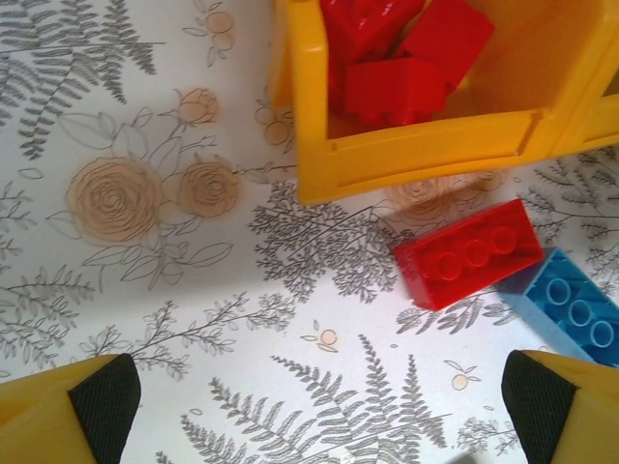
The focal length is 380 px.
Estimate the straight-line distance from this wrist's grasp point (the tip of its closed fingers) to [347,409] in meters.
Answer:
0.10

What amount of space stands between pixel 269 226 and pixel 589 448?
0.458 ft

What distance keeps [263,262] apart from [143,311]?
5.7 cm

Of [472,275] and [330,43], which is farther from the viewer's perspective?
[472,275]

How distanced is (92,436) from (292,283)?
0.363 ft

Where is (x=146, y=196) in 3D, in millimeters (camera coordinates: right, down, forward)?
(-76, -16, 171)

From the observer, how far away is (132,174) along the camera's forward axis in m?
0.17

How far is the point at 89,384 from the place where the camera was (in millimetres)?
76

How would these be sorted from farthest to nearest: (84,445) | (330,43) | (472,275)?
(472,275)
(330,43)
(84,445)

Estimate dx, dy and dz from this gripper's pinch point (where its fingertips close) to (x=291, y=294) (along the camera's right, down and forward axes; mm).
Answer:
(-12, -5, 86)

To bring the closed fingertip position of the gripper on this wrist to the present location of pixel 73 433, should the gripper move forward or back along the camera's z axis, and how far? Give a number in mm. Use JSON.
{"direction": "back", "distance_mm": 23}

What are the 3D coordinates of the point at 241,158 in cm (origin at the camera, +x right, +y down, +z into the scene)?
(-3.4, -3.6, 18.0)

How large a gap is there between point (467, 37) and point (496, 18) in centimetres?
1.9

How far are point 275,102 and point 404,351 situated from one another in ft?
0.45

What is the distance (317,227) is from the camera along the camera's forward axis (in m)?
0.18

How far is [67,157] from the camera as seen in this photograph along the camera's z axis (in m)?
0.17

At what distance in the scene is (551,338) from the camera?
0.19 metres

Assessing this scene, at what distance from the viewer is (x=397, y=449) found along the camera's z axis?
7.20 inches

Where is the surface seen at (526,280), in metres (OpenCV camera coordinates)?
(0.103, 0.023, 0.180)

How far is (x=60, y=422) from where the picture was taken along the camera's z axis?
0.07m

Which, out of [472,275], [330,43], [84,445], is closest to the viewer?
[84,445]

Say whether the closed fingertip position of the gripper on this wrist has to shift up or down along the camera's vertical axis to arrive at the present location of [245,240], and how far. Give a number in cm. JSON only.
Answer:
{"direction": "up", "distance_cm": 3.1}

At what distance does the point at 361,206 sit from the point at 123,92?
0.408ft

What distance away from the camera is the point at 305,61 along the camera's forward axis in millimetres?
112

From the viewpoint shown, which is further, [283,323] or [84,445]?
[283,323]

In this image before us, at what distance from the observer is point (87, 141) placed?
0.17m
